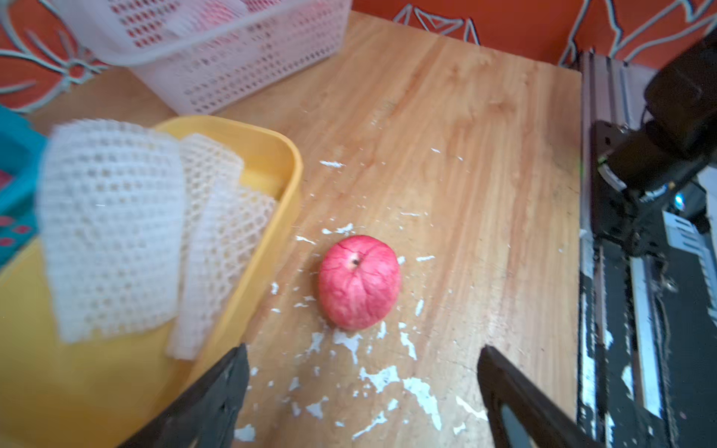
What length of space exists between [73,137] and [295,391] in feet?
0.737

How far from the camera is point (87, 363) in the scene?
7.84 inches

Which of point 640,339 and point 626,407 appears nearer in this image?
point 626,407

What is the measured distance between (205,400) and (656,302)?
1.229 ft

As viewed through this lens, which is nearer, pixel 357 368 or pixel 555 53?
pixel 357 368

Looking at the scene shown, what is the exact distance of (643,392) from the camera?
208 mm

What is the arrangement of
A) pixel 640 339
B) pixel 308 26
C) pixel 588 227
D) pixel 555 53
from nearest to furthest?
pixel 640 339 < pixel 588 227 < pixel 308 26 < pixel 555 53

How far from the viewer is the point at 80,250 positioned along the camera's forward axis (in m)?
0.166

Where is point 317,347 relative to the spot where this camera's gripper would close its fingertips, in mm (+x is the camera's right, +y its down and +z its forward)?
(-39, 54, 119)

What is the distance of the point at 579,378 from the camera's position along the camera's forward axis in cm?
21.2

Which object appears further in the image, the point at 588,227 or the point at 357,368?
the point at 588,227

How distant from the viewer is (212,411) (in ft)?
0.251

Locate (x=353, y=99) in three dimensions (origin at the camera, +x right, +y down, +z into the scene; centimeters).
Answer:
(-1.4, -16.7, 38.3)

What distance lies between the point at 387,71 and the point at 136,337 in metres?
0.451

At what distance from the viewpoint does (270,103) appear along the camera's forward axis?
1.212 ft

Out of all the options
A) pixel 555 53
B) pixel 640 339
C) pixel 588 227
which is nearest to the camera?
pixel 640 339

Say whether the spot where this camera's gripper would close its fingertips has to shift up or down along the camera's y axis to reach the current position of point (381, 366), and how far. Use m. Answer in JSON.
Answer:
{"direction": "down", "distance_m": 0.066}

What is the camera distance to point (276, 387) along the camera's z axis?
199 millimetres

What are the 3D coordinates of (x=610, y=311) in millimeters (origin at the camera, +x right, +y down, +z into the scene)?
(238, 86, 241)

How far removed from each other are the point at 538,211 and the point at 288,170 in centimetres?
28.9

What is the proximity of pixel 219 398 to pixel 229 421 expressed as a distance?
0.012 meters

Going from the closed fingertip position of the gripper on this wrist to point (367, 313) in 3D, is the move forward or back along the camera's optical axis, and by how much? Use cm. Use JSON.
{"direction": "forward", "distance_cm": 9.2}

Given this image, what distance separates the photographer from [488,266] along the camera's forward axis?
0.257 meters

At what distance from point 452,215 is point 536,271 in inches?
3.81

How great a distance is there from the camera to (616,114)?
390mm

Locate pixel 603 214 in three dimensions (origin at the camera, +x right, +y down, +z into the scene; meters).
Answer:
(0.274, -0.002, 0.286)

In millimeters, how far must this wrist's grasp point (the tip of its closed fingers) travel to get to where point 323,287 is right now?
99
